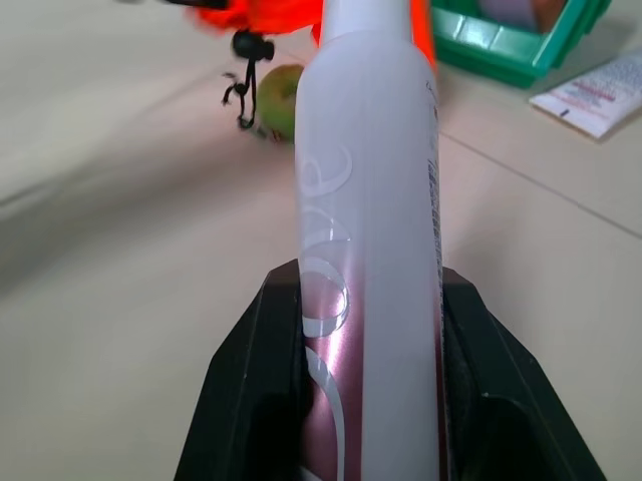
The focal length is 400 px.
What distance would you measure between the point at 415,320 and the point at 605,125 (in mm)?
313

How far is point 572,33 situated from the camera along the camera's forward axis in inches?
11.63

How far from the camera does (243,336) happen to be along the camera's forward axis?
0.066 m

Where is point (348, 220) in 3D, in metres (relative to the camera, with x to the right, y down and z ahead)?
(0.005, -0.003, 0.068)

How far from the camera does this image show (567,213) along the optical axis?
0.800 feet

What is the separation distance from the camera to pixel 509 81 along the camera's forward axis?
1.084 ft

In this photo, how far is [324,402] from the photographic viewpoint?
0.201 ft

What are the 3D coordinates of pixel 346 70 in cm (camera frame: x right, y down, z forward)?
(0.6, -3.4, 7.8)

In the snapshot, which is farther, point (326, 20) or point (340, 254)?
point (326, 20)

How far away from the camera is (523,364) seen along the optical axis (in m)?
0.060

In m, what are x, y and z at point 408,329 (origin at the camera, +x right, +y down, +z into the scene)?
(0.015, 0.014, 0.063)

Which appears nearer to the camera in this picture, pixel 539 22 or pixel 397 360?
pixel 397 360

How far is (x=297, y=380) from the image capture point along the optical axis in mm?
60

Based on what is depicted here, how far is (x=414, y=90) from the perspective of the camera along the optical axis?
0.079 meters

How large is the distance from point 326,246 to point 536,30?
352mm

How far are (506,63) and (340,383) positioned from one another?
1.090 ft

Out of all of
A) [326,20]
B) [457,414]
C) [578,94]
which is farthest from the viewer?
[578,94]

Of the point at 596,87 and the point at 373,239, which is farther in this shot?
the point at 596,87

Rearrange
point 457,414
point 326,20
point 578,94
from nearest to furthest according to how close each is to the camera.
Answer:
point 457,414, point 326,20, point 578,94

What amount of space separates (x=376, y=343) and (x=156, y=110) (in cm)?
31.0

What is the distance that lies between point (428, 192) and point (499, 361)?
0.102 feet

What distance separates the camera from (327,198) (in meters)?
0.071
